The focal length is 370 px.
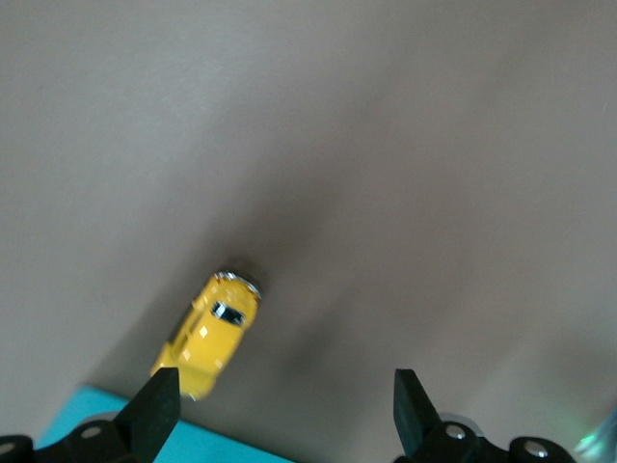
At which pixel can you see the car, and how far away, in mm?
(210,333), 278 mm

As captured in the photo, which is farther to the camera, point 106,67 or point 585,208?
point 585,208

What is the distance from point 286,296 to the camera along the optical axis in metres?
0.32

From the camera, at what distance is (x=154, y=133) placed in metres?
0.26

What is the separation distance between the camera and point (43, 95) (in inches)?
9.49

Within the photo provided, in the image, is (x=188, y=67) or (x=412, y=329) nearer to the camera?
(x=188, y=67)

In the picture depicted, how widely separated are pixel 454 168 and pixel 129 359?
1.028 feet

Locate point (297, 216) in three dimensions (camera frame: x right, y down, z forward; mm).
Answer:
(-11, -15, 300)

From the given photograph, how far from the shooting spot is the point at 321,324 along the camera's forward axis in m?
0.33

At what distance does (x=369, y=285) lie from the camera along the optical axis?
0.33 metres

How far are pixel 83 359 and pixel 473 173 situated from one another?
35.7cm

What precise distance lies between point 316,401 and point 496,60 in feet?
1.11

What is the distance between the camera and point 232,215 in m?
0.29

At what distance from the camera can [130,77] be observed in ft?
0.82

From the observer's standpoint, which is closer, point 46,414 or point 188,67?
point 188,67

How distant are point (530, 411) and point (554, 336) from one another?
0.309 feet

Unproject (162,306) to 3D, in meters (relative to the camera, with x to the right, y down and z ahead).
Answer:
(-0.118, 0.056, 0.294)

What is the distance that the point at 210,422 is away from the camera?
1.082 ft
